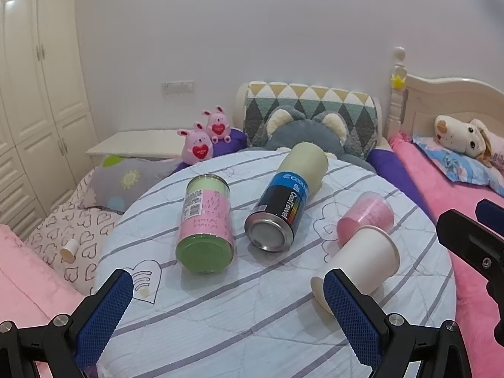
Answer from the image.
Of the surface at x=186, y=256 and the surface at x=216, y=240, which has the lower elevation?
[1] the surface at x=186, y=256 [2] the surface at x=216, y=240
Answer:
1
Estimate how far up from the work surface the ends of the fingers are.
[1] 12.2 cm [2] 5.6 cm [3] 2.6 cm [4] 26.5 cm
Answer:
1
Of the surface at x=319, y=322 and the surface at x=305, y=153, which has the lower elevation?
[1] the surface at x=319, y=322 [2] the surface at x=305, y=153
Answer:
1
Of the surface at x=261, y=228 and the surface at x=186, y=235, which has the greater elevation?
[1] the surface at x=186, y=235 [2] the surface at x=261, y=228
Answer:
1
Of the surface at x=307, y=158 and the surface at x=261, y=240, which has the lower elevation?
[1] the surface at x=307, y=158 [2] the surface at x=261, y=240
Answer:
2
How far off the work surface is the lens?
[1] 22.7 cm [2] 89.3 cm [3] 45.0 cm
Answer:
1
